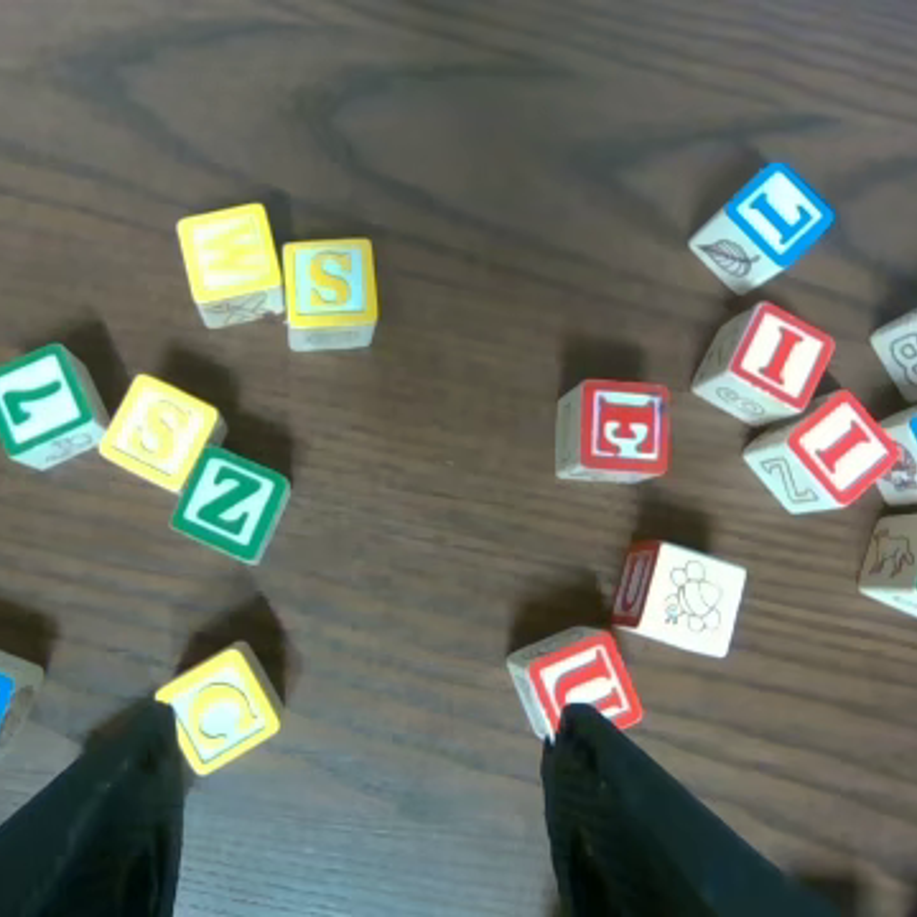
Would the blue-lettered cube at (750, 243) mostly fit inside a crop of the image's left half?
No.

As the wrist camera sees it, which direction, right or left, brings the gripper toward contact with the yellow block at (217, 696)?
Left.

If a spotlight sweeping sideways lit the blue-lettered cube at (750, 243) first and then the yellow block at (217, 696), which way was it moving, left or right?
Left.

